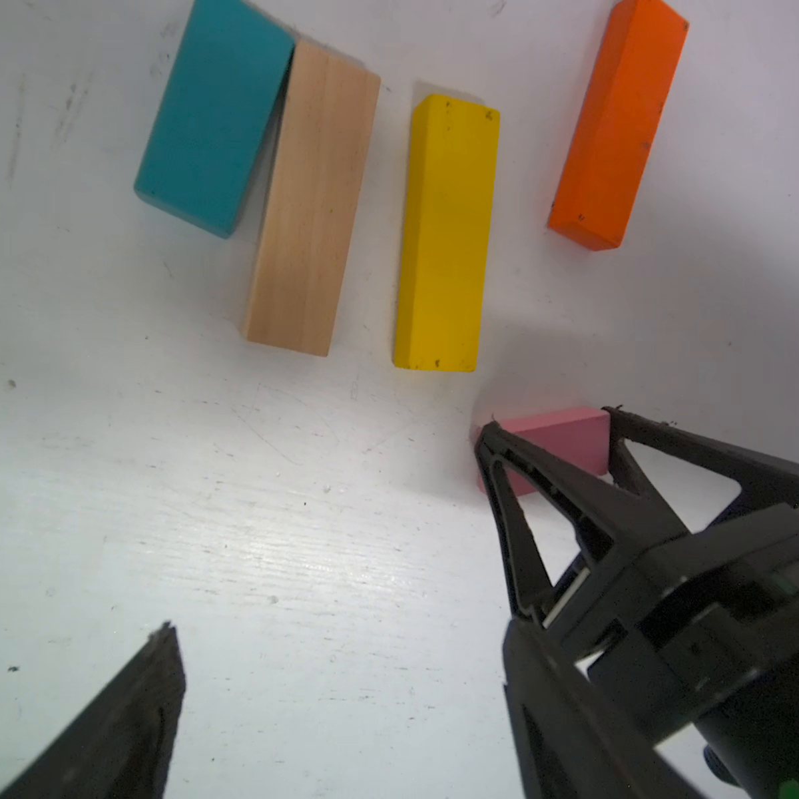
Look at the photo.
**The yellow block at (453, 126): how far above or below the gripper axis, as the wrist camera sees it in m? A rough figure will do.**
0.10 up

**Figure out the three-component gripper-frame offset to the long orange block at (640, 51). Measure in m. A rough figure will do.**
0.11 to the right; 0.12 up; 0.15 forward

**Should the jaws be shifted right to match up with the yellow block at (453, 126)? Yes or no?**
Yes

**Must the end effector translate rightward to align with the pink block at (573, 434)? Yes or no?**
Yes

